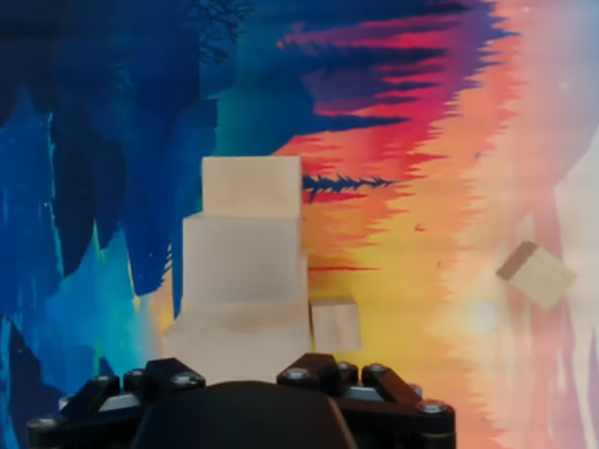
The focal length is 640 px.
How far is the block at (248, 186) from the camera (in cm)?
38.5
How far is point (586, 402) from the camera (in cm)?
42.8
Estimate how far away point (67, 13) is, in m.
0.452
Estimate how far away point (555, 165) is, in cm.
42.3
